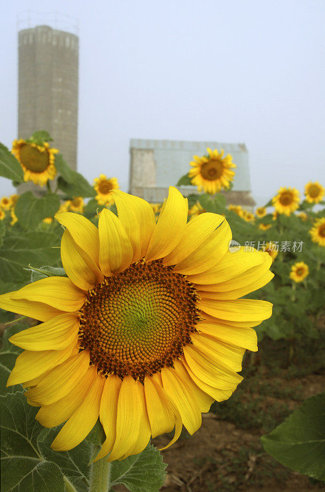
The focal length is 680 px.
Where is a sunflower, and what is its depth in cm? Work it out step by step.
Location: (36, 160)
Edge pixels: (17, 140), (52, 179)
Apparent size = sqrt((52 - 17)^2 + (179 - 140)^2) = 52 px
True size: about 23.5 cm
Distance from the camera = focal length * true size / apparent size = 680 * 23.5 / 52 = 307.3 cm
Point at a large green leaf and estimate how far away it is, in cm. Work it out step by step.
Location: (35, 208)
Edge pixels: (16, 216), (59, 200)
Apparent size = sqrt((59 - 16)^2 + (216 - 200)^2) = 46 px
True size: about 19.7 cm
Distance from the camera = focal length * true size / apparent size = 680 * 19.7 / 46 = 291.2 cm
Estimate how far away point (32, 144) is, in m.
3.057
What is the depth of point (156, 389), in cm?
149.8
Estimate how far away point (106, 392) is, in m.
1.473
